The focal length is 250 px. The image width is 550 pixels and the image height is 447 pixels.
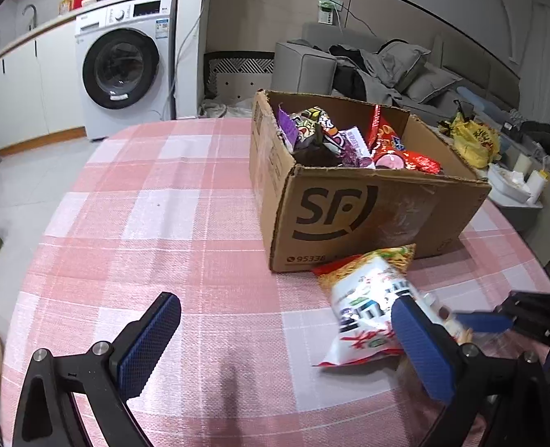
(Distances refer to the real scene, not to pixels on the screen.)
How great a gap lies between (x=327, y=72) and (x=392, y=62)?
123.5cm

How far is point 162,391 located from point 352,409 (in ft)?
0.478

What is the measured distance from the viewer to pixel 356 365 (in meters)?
0.180

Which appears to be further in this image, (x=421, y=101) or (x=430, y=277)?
(x=421, y=101)

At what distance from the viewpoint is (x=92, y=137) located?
1.646 meters

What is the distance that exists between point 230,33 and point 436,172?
2805 millimetres

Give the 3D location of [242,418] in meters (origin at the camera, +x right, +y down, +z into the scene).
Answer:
(-0.025, 0.141, 0.141)

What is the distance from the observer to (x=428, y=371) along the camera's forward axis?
65mm

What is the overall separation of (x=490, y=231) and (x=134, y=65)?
7.010ft

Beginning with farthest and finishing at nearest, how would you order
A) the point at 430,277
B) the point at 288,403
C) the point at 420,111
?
the point at 420,111
the point at 430,277
the point at 288,403

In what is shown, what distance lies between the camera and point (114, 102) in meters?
1.455

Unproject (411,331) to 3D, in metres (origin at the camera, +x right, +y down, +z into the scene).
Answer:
(0.055, 0.044, 0.086)

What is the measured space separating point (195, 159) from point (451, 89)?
3068mm

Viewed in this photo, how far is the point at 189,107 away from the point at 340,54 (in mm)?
1508

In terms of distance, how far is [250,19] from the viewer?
6.670ft

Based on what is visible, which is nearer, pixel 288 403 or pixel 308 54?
pixel 288 403

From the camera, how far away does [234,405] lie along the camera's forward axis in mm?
148

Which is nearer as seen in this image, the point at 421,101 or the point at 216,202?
the point at 216,202

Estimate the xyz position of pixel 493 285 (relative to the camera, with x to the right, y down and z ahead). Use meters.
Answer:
(0.296, 0.085, 0.239)

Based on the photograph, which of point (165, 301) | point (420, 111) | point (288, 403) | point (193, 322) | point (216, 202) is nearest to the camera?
point (165, 301)

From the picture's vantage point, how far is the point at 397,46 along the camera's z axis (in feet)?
6.705

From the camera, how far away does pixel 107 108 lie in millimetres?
1467

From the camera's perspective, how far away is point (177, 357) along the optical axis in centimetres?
17.1
